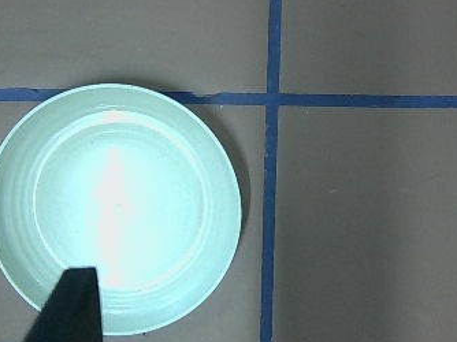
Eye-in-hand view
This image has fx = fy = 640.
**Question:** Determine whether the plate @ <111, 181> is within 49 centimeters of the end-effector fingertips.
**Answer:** Yes

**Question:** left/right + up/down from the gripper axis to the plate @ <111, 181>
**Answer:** Left: 12.6 centimeters and down: 7.8 centimeters

